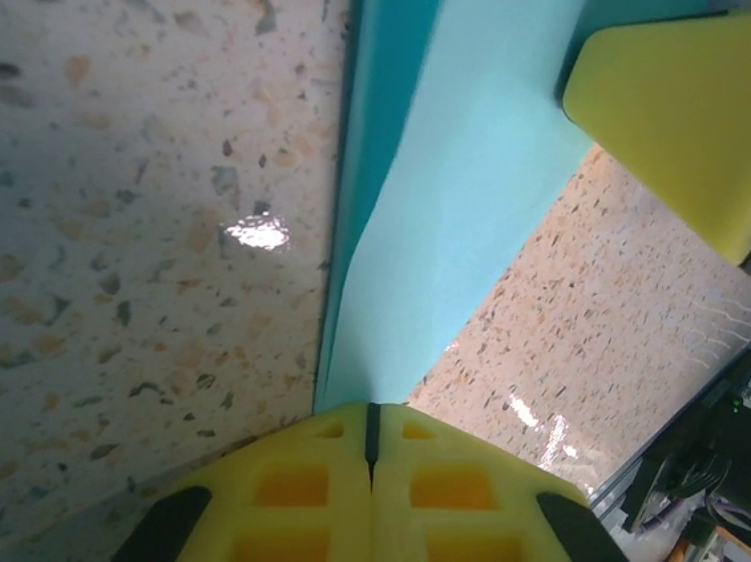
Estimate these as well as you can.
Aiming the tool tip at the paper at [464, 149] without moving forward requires 1.4 cm to the right and 4.9 cm up.
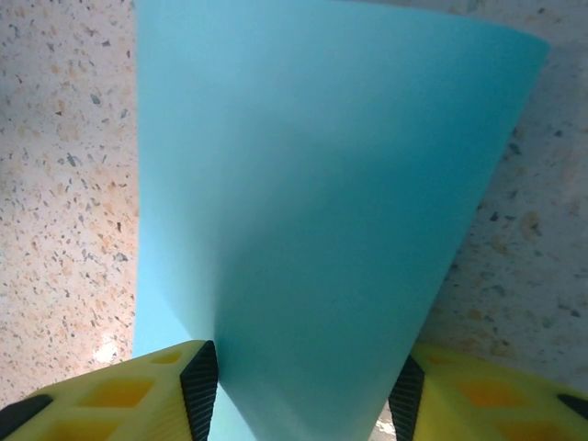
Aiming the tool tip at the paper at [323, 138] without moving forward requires 0.5 cm to the right and 5.4 cm up.
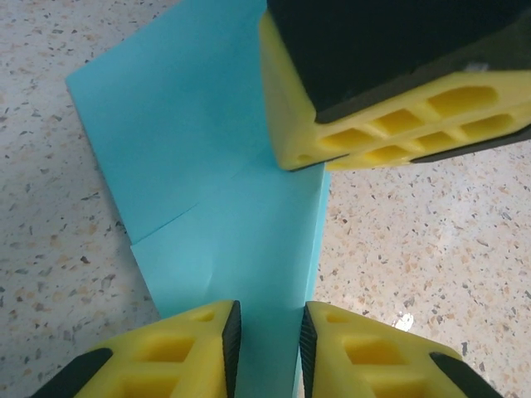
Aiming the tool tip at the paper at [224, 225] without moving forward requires 1.6 cm to the left and 1.3 cm up.
